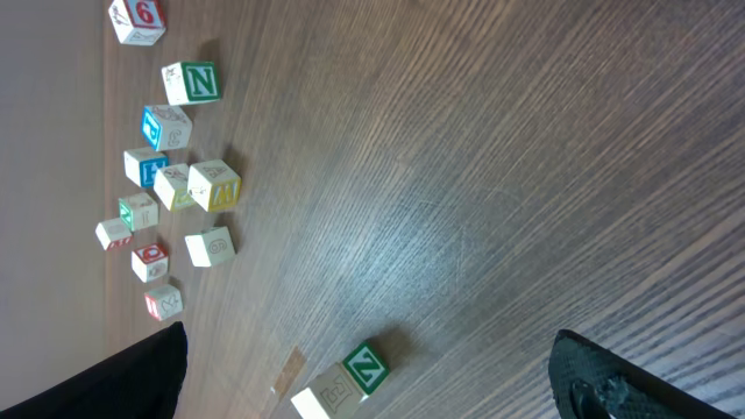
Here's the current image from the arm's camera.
From the camera's view, if the gripper moved a little leftward, would the space between it and the yellow-faced cube at (213, 178) get smaller or larger? Smaller
From the camera's view, is it false that the topmost cube at (137, 21) is to the left of the gripper? No
If you ran np.fliplr on the photo, which side would the yellow-faced cube at (213, 178) appear on, right or left? Right
Is nudging the topmost cube at (137, 21) to the right in the camera frame the way to close the gap between it and the gripper? Yes
